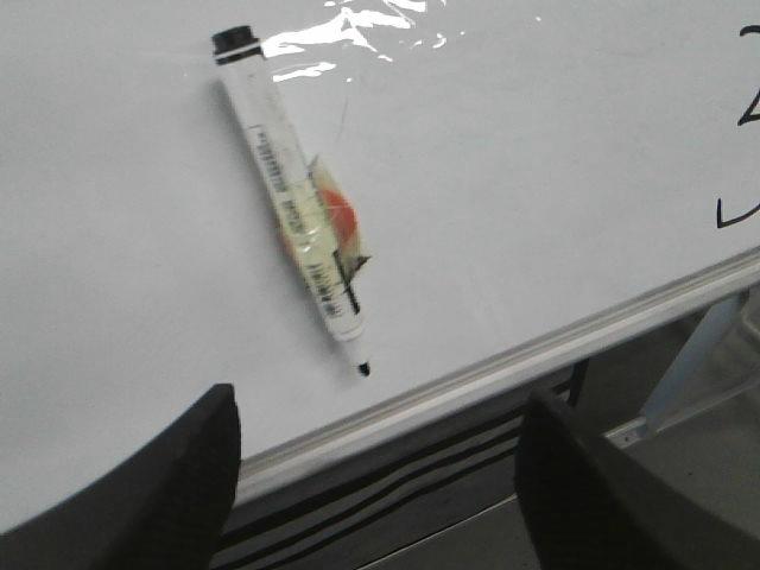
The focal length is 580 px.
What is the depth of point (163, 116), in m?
0.20
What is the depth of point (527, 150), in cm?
24.3
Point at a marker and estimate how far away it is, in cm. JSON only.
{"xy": [249, 83], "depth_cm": 18.0}
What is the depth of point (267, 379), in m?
0.24
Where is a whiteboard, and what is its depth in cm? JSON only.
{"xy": [534, 154], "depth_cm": 24.4}
